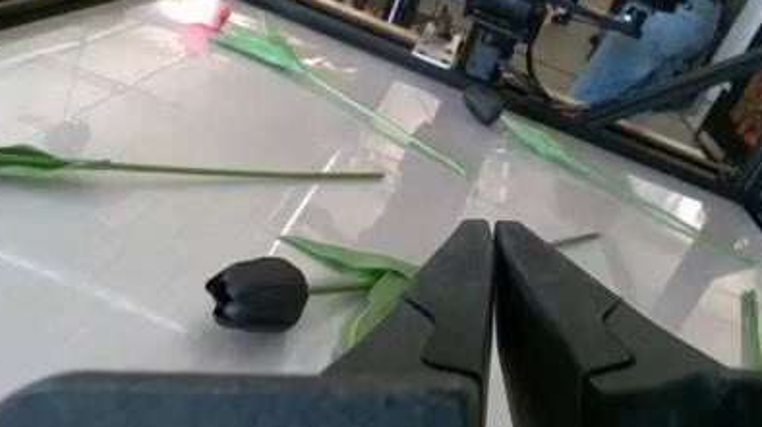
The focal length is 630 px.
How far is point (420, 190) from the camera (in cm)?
49.3
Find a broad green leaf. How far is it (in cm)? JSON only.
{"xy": [360, 263], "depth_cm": 36.7}
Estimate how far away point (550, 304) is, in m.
0.073
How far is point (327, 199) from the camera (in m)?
0.433
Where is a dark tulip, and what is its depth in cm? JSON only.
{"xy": [262, 292], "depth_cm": 29.1}
